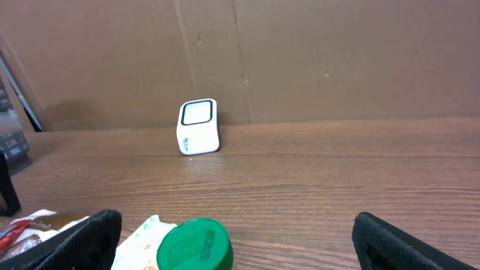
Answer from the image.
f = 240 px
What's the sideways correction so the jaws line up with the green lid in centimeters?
left: 3.7 cm
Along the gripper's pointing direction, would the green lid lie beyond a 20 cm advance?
no
